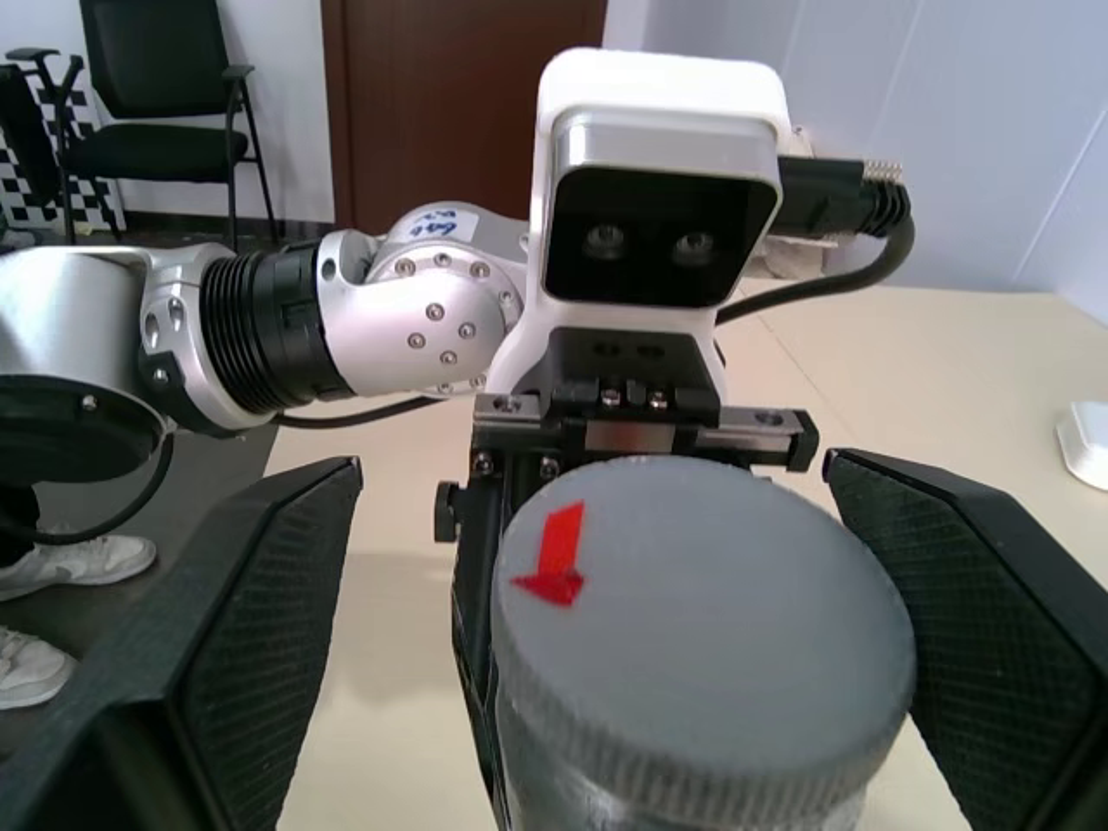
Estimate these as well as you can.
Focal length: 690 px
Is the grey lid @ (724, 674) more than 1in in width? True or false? true
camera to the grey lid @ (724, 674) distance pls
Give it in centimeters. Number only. 7.0
